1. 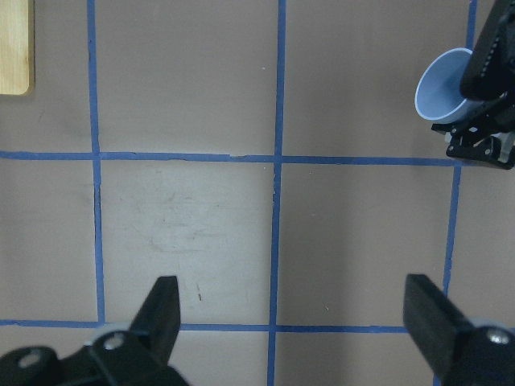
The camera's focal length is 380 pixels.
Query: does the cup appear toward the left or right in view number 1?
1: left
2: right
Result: 2
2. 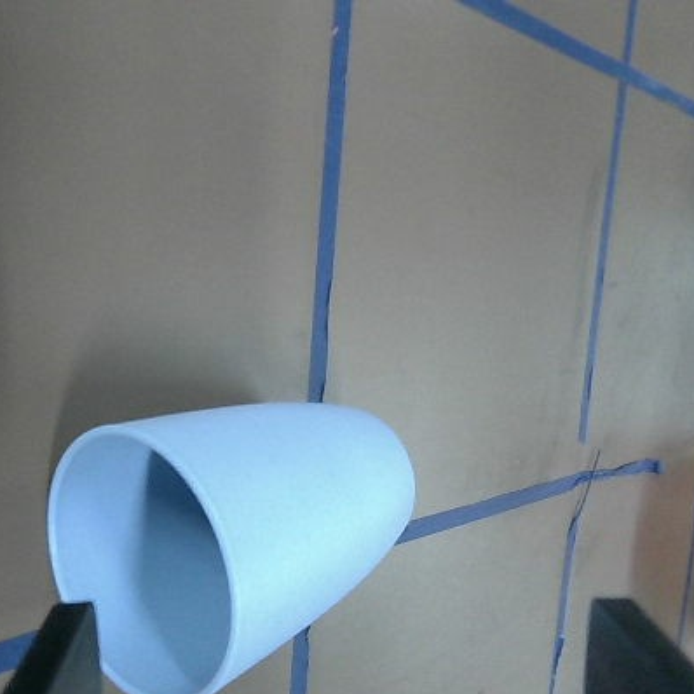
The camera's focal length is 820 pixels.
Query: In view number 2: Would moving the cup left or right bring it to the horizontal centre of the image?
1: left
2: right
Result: 2
